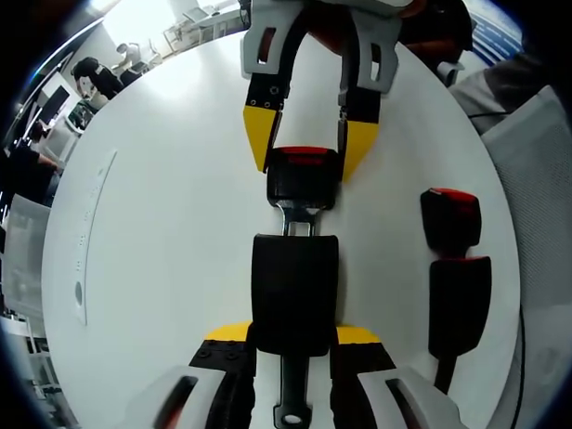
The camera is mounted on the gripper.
Between the spot at pixel (275, 363) and the spot at pixel (147, 321), the greater distance from the camera belongs to the spot at pixel (147, 321).
The estimated depth of the spot at pixel (227, 71) from the camera is 24.8 cm.
Of the two, the spot at pixel (147, 303) and the spot at pixel (237, 74), the farther is the spot at pixel (237, 74).
Looking at the spot at pixel (346, 164) and the spot at pixel (284, 123), what sits nearer the lens is the spot at pixel (346, 164).
